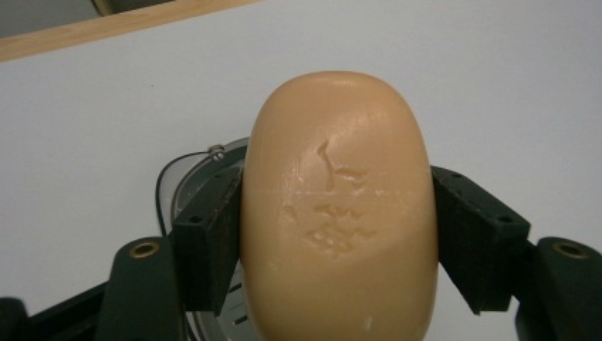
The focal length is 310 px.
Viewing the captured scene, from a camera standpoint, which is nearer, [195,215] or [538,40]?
[195,215]

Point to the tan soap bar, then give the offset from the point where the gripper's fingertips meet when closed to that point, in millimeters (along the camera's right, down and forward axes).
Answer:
[340, 213], offset (-1, 2, -43)

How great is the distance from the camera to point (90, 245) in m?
0.206

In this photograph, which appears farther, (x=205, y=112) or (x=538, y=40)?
(x=538, y=40)

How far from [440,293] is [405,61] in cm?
22.0

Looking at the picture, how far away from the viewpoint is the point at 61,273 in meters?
0.196

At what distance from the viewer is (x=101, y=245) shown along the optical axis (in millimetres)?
206

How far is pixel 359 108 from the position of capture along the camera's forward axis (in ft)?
0.263

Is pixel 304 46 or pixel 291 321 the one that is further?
pixel 304 46

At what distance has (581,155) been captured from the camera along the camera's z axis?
254mm

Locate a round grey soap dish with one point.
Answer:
(202, 174)

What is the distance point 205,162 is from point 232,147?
0.019 meters

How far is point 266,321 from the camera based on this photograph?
2.79 inches

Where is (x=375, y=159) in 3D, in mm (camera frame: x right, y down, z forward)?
(18, -3, 75)

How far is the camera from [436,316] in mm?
188

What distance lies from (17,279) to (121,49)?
0.224 meters

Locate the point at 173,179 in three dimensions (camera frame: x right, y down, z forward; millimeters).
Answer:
(-74, 5, 179)

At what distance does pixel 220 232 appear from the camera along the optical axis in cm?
7.1

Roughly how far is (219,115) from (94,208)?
0.117m
